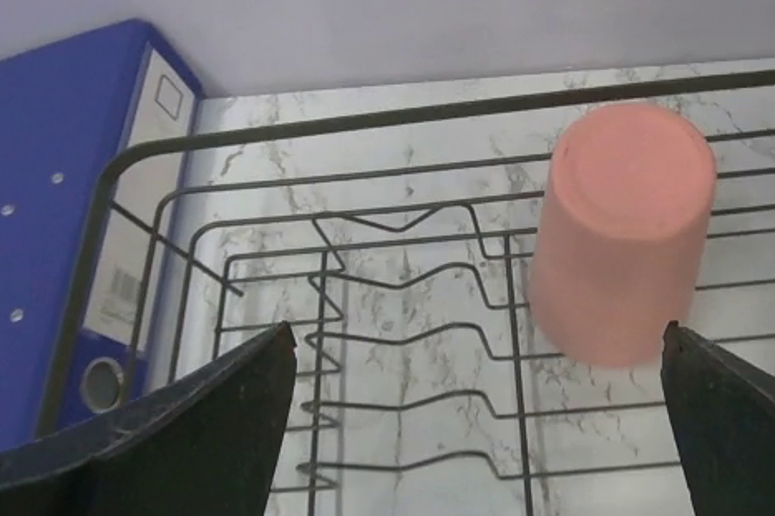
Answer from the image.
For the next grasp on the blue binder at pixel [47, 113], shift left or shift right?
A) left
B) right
A) left
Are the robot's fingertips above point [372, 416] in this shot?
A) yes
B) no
A) yes
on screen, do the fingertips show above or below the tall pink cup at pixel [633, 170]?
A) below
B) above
A) below
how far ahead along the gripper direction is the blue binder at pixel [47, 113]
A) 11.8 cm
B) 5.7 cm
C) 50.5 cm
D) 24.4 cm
D) 24.4 cm
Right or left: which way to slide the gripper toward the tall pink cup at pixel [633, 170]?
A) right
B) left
A) right
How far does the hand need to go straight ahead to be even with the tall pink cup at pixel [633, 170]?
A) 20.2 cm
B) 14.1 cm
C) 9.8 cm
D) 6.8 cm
C) 9.8 cm
